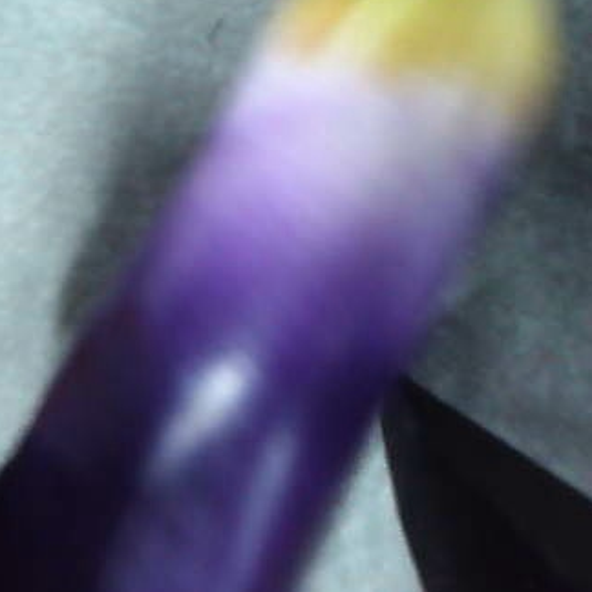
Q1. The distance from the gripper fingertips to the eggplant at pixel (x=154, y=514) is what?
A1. 0.036 metres

